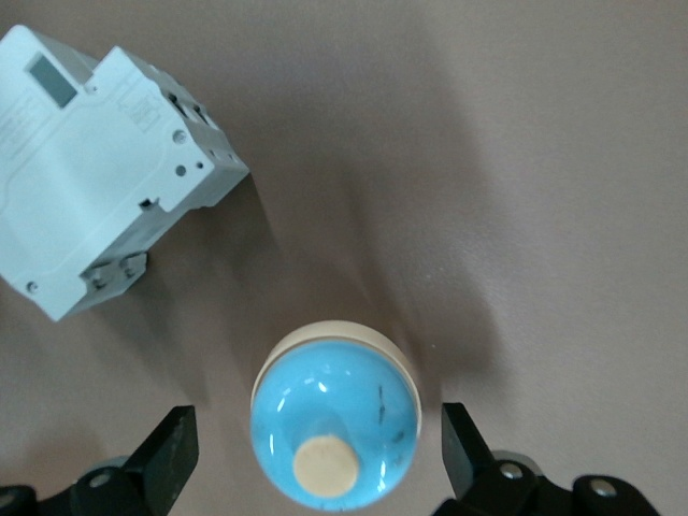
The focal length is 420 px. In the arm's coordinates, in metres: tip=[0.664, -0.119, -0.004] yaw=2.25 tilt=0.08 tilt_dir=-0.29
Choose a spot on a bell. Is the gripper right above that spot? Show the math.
Bell: pixel (335, 424)
Going straight down, the gripper lands at: (319, 411)
Offset right in the image ≈ 0.010 m
Offset up in the image ≈ 0.015 m (measured parallel to the ground, though from here the point appears below the landing spot)
Image right, in the arm's axes = (cos(yaw), sin(yaw)) = (cos(2.25), sin(2.25)) = (-0.628, 0.778)
Image up, in the arm's axes = (-sin(yaw), cos(yaw)) = (-0.778, -0.628)
Move = offset right · image right + offset up · image up = 0.010 · (-0.628, 0.778) + 0.015 · (-0.778, -0.628) = (-0.018, -0.002) m
New position = tip + move = (0.664, -0.119) + (-0.018, -0.002) = (0.646, -0.121) m
Length of the move = √((-0.018)² + (-0.002)²) = 0.018 m
Lined up (within 0.02 m)? 0.018 < 0.02, so yes
